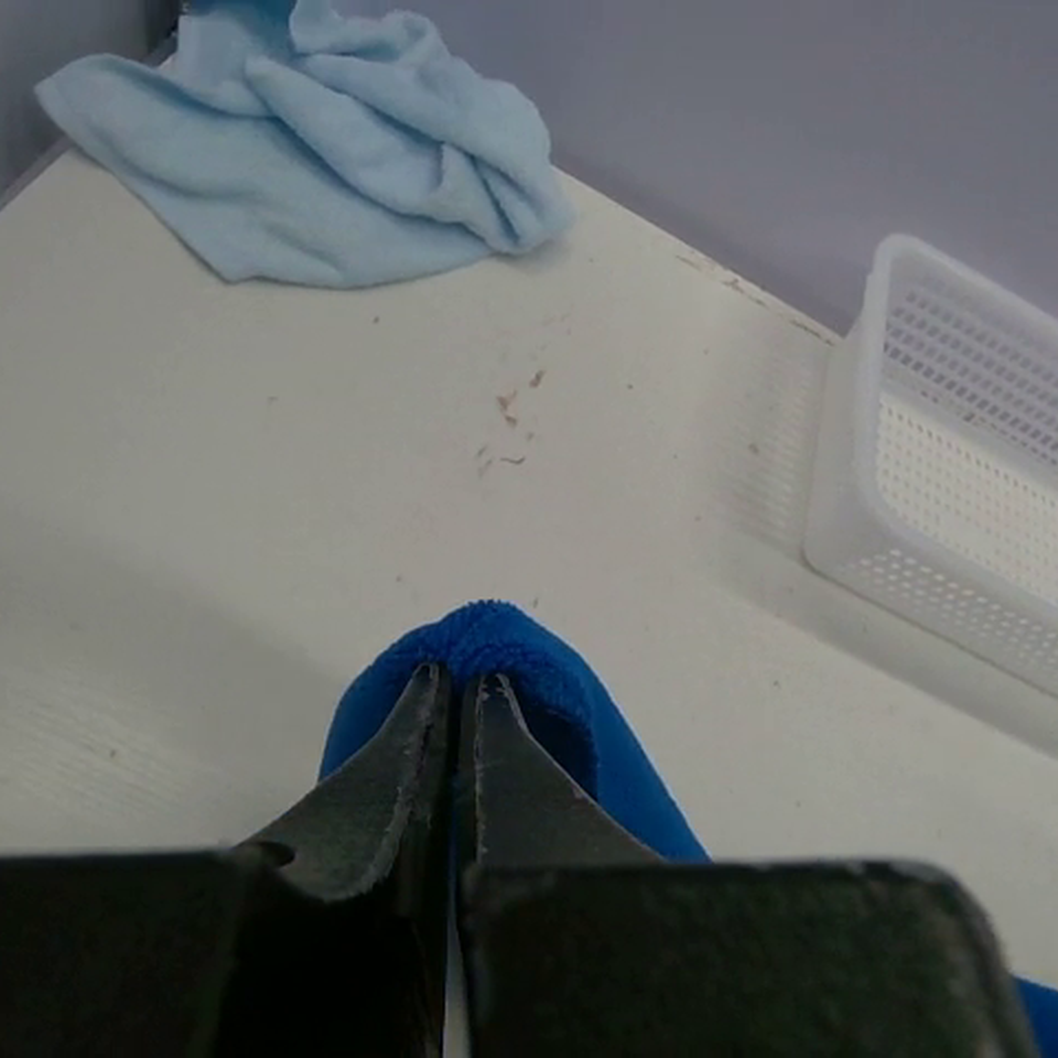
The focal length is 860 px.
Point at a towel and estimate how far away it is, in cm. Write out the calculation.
Pixel: (311, 144)
Opposite edges: (78, 144), (547, 144)
Span in pixels = 547 - 78 = 469 px
Actual span ~ 29.0 cm
Distance from the camera = focal length * actual span / span in pixels = 860 * 29.0 / 469 = 53.2 cm
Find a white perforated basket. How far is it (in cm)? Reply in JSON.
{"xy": [1012, 479], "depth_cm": 68.3}
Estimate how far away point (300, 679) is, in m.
0.413
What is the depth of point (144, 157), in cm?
49.5
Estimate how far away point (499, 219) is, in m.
0.565
